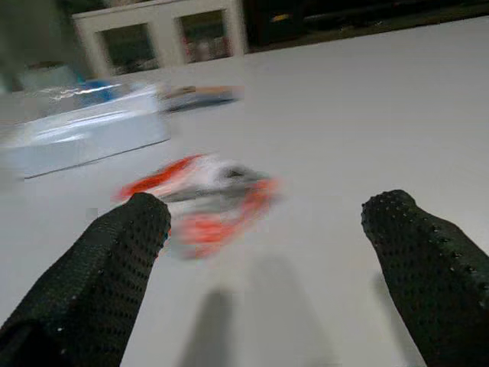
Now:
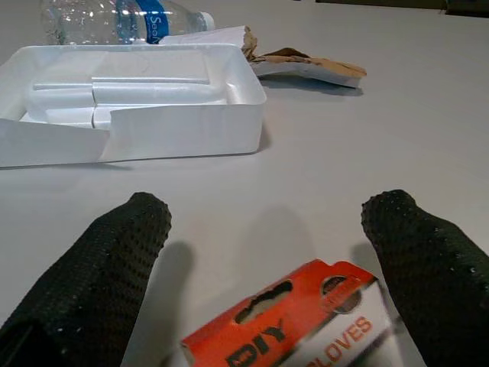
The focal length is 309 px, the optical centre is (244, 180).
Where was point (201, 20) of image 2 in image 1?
[134, 87]
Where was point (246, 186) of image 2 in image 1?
[158, 153]
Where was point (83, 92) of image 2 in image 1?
[65, 130]
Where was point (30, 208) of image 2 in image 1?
[47, 186]
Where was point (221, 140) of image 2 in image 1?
[143, 137]
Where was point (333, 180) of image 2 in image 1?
[205, 140]
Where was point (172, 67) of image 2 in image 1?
[111, 109]
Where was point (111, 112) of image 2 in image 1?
[81, 133]
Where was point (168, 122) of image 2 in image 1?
[111, 133]
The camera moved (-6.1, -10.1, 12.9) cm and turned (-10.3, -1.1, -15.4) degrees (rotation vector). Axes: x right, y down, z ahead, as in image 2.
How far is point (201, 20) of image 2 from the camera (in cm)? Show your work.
Same point in image 1: (134, 87)
Lens distortion: small
Without the rotation = (134, 87) rotated by (10.3, 1.1, 15.4) degrees = (170, -4)
Shift in x = 170 - 201 = -31 px
Pixels from centre = 170 - 244 = -74 px
Depth = (focal length · move right - pixels from centre · move ahead) / shift = (309 · (-6.1) - (-74) · 12.9) / (-31) = (-1884.9 - (-954.6)) / (-31) = -930.3 / (-31) = 30.0 cm
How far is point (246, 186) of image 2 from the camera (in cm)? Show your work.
Same point in image 1: (158, 153)
Lens distortion: small
Without the rotation = (158, 153) rotated by (10.3, 1.1, 15.4) degrees = (179, 74)
Shift in y = 74 - 186 = -112 px
Pixels from centre = 74 - 180 = -106 px
Depth = (focal length · move down - pixels from centre · move ahead) / shift = (309 · (-10.1) - (-106) · 12.9) / (-112) = (-3120.9 - (-1367.4)) / (-112) = -1753.5 / (-112) = 15.7 cm
